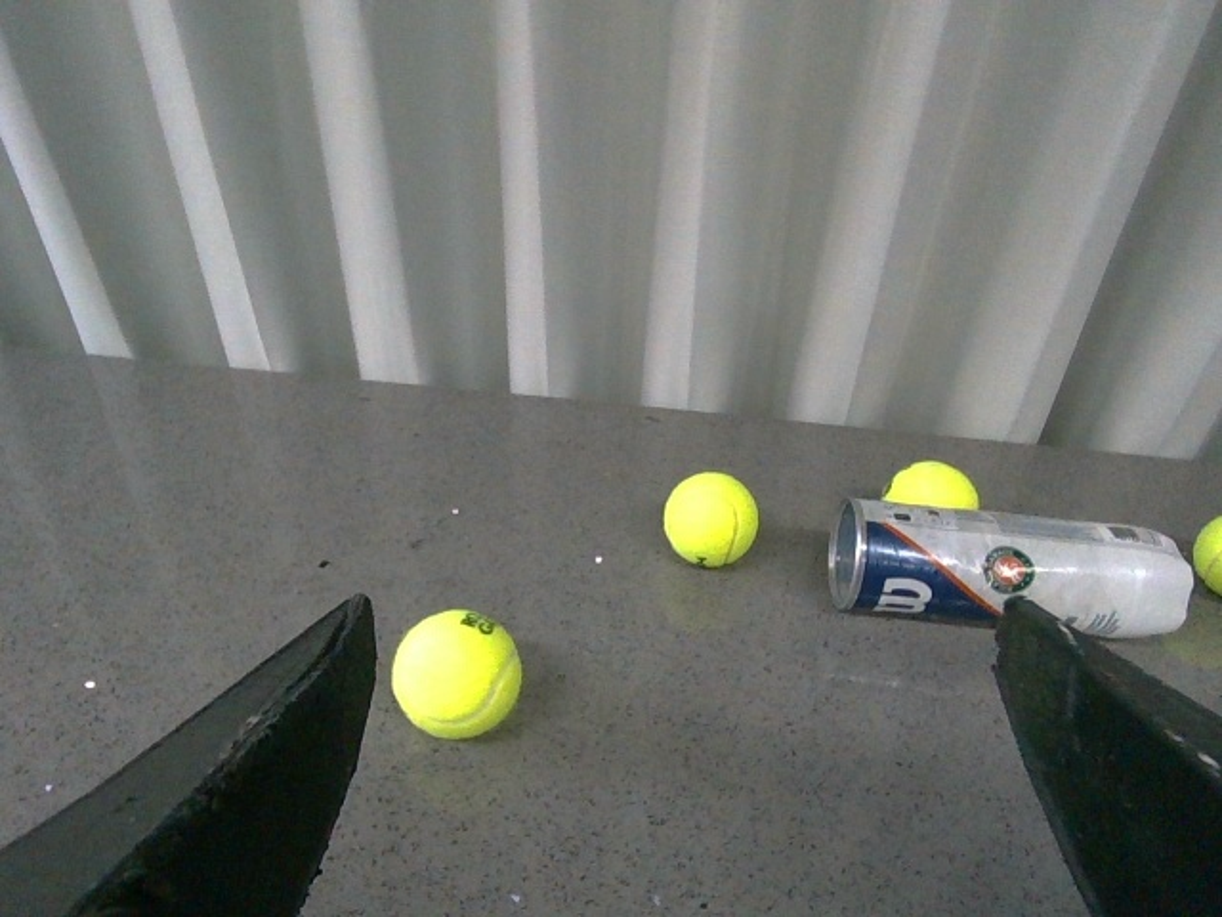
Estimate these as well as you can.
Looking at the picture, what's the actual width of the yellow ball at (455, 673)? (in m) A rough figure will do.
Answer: Measured across, the yellow ball at (455, 673) comes to 0.06 meters.
